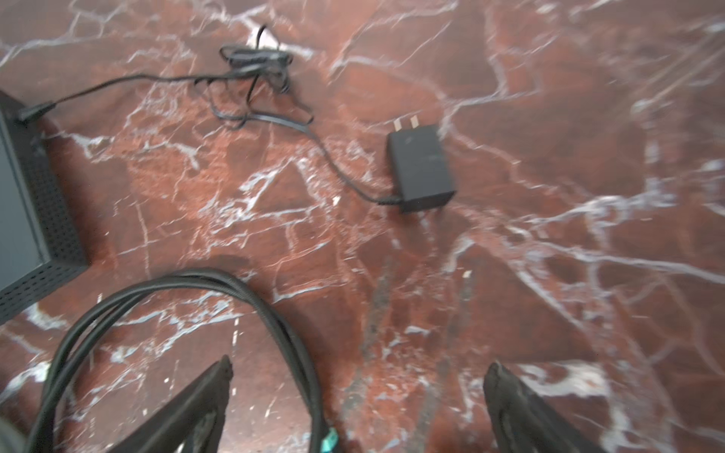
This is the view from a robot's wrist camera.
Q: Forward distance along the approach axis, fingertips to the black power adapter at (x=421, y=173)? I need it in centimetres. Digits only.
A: 10.1
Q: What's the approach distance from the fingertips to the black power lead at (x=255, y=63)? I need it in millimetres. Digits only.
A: 178
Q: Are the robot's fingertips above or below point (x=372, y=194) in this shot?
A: below
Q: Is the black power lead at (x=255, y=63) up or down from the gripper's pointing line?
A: up
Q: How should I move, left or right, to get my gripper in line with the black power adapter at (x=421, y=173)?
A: right
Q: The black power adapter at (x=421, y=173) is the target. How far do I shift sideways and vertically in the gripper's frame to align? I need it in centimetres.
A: 4.6 right, 4.3 up
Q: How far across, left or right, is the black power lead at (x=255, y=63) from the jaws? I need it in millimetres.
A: 76 left
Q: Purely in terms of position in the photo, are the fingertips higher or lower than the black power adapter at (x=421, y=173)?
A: lower
